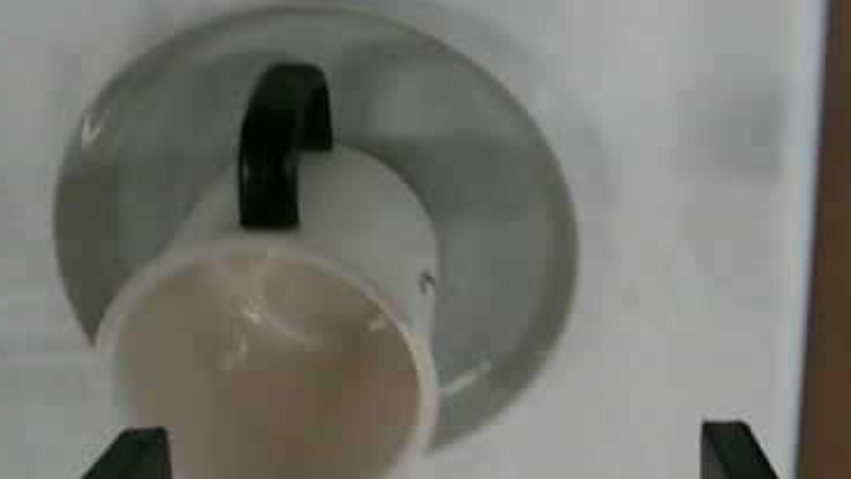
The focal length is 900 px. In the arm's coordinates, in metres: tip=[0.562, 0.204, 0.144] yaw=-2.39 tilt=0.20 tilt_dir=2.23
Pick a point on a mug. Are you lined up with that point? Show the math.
Mug: at (266, 340)
Where the gripper would land: (466, 155)
Gap right in the image ≈ -0.073 m
Gap up in the image ≈ -0.069 m
Image right, in the arm's axes = (cos(yaw), sin(yaw)) = (cos(-2.39), sin(-2.39)) = (-0.731, -0.683)
Image up, in the arm's axes = (-sin(yaw), cos(yaw)) = (0.683, -0.731)
Move = gap right · image right + gap up · image up = -0.073 · (-0.731, -0.683) + (-0.069) · (0.683, -0.731) = (0.006, 0.100) m
Target = tip + move = (0.562, 0.204) + (0.006, 0.100) = (0.568, 0.304) m
Length of the move = √(0.006² + 0.100²) = 0.100 m
Lined up (within 0.02 m)? 0.100 ≥ 0.02, so no
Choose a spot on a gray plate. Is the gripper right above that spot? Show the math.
Gray plate: at (410, 103)
Where the gripper would land: (466, 155)
Gap right in the image ≈ -0.018 m
Gap up in the image ≈ 0.018 m
Image right, in the arm's axes = (cos(yaw), sin(yaw)) = (cos(-2.39), sin(-2.39)) = (-0.731, -0.683)
Image up, in the arm's axes = (-sin(yaw), cos(yaw)) = (0.683, -0.731)
Move = gap right · image right + gap up · image up = -0.018 · (-0.731, -0.683) + 0.018 · (0.683, -0.731) = (0.025, -0.001) m
Target = tip + move = (0.562, 0.204) + (0.025, -0.001) = (0.587, 0.203) m
Length of the move = √(0.025² + (-0.001)²) = 0.025 m
Lined up (within 0.02 m)? 0.025 ≥ 0.02, so no
